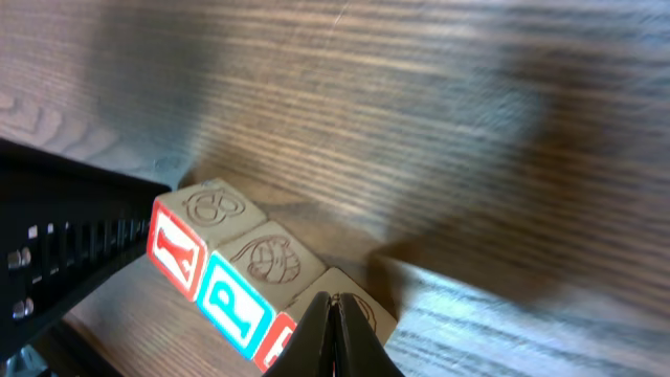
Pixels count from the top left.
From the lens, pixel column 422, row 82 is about 91 millimetres away.
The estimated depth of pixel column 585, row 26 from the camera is 71 millimetres.
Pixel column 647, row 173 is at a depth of 71 millimetres.
